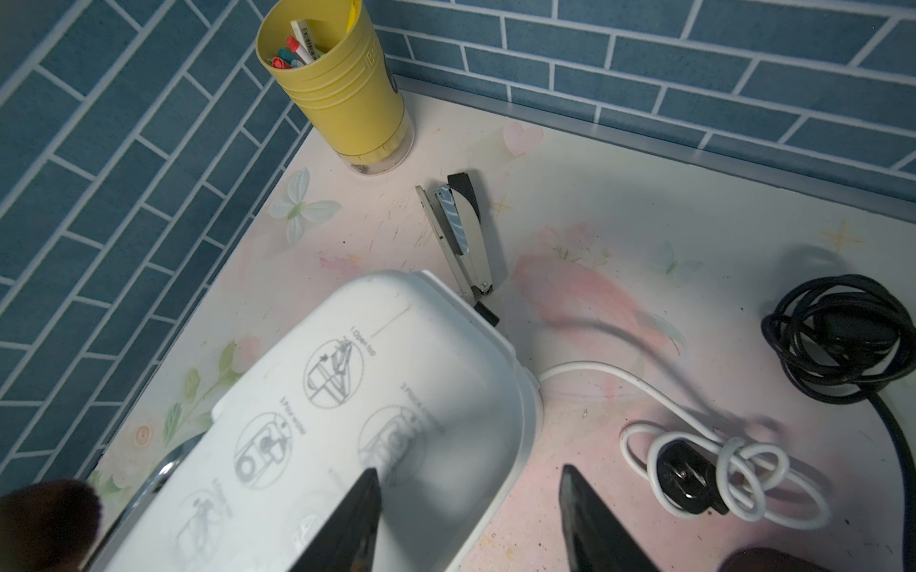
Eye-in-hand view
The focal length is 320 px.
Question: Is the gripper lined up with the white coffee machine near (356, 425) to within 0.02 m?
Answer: nope

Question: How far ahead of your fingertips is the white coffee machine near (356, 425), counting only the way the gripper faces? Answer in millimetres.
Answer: 15

